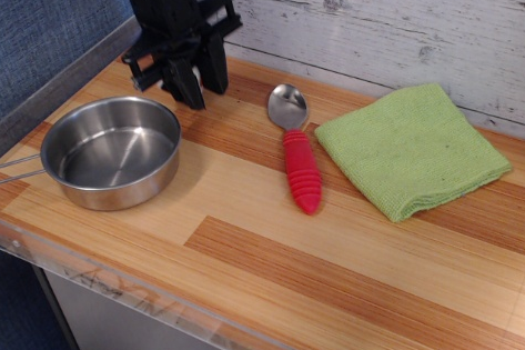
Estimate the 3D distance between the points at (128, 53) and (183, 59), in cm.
4.0
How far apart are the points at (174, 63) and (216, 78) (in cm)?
4.8
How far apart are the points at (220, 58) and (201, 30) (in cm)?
2.5
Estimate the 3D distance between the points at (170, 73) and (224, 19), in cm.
6.6
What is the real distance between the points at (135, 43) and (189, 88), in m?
0.050
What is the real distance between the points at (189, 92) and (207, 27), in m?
0.050
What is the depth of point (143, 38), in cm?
48.1
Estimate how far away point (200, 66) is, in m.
0.529
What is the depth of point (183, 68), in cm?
48.9
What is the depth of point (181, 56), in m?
0.490
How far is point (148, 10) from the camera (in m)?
0.478
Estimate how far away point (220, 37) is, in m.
0.501
